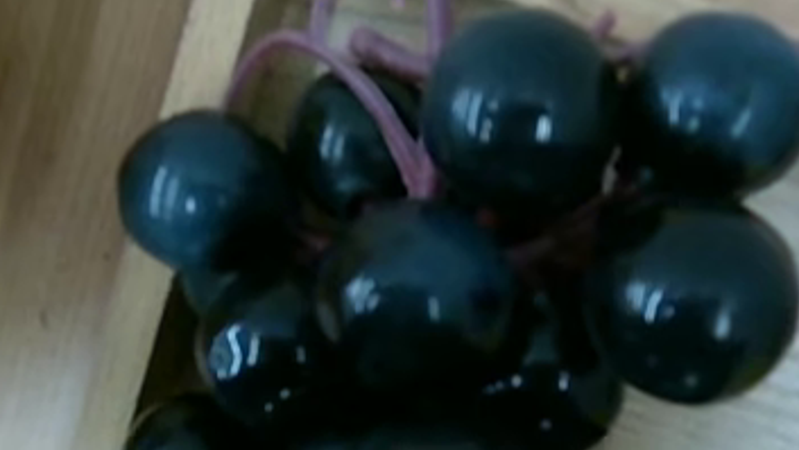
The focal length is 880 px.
The grapes sit 86 millimeters from the camera.
The real width of one of the grapes is roughly 18 millimeters.
